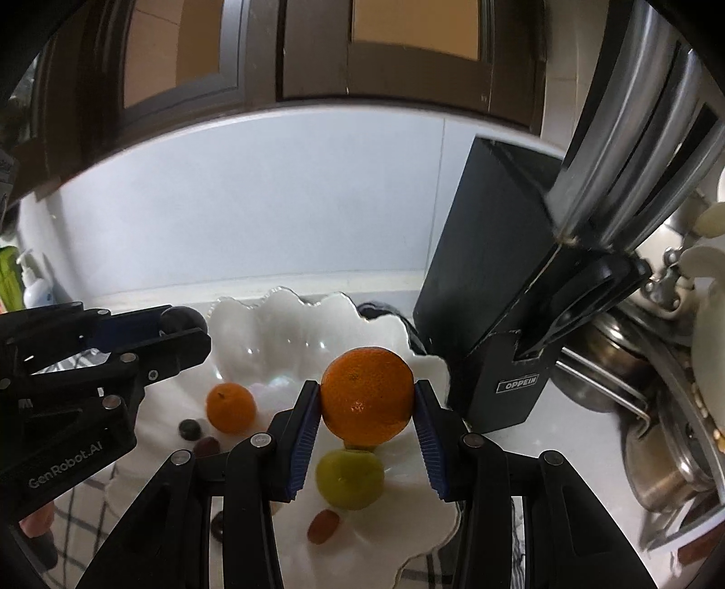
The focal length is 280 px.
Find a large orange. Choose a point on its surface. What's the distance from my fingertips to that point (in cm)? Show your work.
Where the fingertips would meet: pixel (368, 388), depth ≈ 12.9 cm
Large orange: pixel (366, 389), depth ≈ 10.9 cm
Ahead = object depth − fingertip depth = 10.9 − 12.9 = -2.0 cm
Right of the fingertips ≈ -0.1 cm
Down from the fingertips ≈ -0.5 cm
Straight-line distance = √(ahead² + right² + down²) = √((-2.0)² + (-0.1)² + (-0.5)²) = 2.1 cm
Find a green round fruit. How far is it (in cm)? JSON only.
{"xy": [351, 477], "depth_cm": 15.7}
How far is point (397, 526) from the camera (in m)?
0.140
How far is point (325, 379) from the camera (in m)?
0.120
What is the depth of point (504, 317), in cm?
14.8
